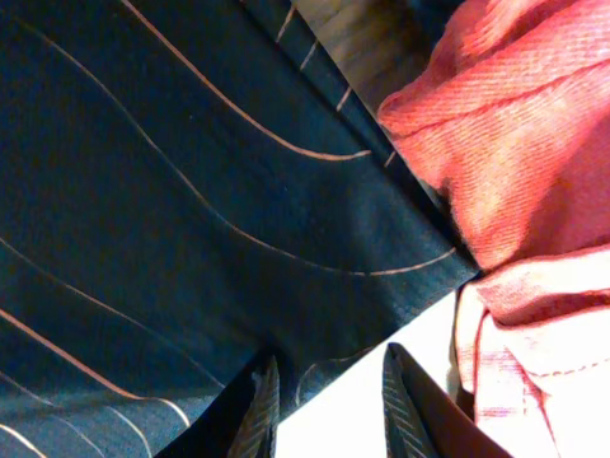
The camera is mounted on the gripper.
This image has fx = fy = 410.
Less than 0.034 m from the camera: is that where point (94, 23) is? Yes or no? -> No
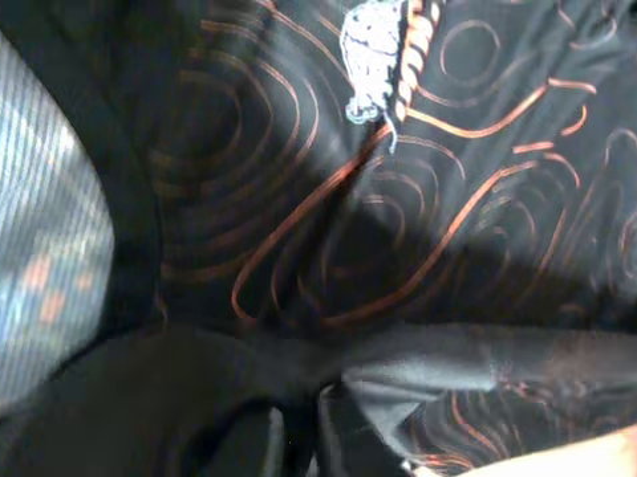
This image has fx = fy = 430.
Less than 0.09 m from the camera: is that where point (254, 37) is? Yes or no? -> No
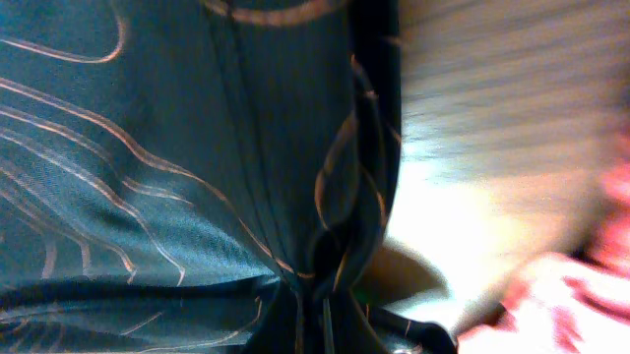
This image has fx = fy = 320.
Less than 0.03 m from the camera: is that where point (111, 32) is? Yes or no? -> No
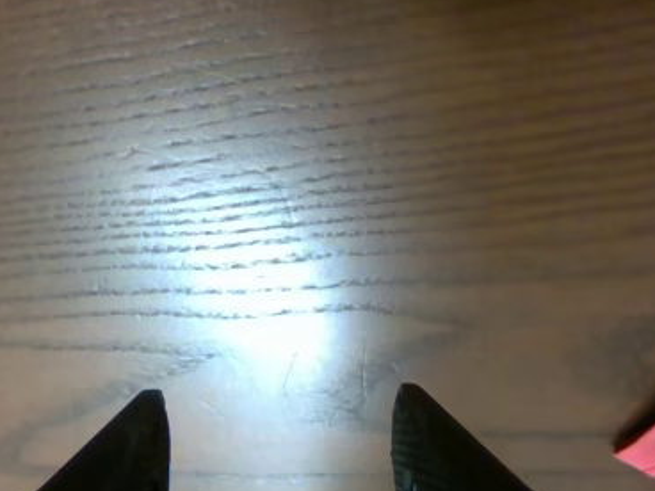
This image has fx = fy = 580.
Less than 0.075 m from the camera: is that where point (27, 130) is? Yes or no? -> No
